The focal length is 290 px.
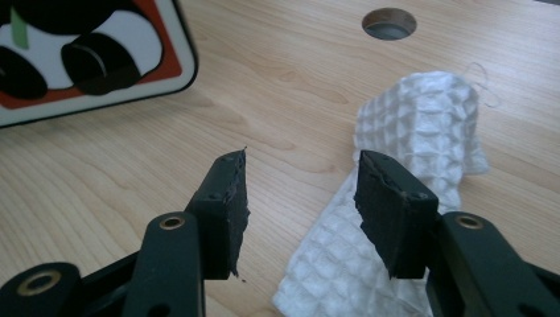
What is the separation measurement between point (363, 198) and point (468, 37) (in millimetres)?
233

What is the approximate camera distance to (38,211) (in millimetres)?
210

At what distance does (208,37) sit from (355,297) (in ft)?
0.885

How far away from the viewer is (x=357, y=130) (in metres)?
0.185

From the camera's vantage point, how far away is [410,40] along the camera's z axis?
0.252 m

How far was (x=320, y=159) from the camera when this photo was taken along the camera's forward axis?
0.202 m

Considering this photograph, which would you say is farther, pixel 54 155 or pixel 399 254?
pixel 54 155

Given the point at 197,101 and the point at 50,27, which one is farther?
the point at 197,101

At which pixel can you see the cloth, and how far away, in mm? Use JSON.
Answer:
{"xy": [425, 131], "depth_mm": 129}

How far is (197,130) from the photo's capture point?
23.0 cm

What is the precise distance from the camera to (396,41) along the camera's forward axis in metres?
0.253

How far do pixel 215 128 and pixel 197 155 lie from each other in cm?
2.7

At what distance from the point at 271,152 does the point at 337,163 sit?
0.157 feet

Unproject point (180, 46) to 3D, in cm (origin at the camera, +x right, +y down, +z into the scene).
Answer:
(-7.5, -8.6, 21.9)

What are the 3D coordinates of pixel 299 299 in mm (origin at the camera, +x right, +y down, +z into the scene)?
(10, 66, 135)

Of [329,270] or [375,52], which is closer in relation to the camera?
[329,270]

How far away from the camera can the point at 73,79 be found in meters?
0.220

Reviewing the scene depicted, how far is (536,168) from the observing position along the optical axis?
0.179 m
